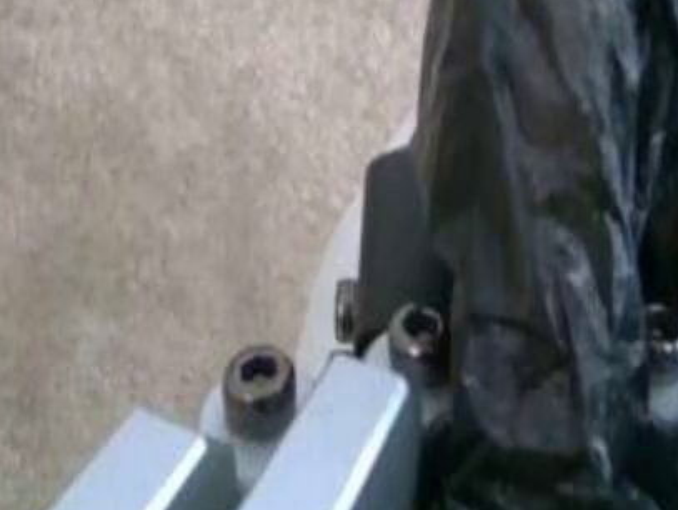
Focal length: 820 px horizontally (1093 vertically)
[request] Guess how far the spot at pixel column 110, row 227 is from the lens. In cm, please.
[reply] about 48.0 centimeters
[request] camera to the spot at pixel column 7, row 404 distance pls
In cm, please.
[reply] about 43.0 centimeters
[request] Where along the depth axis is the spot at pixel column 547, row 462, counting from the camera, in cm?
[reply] about 10.0 centimeters
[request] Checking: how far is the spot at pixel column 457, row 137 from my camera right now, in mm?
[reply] about 113 millimeters
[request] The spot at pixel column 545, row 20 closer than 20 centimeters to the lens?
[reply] yep
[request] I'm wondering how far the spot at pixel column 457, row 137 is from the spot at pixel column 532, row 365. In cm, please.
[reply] about 2.6 centimeters
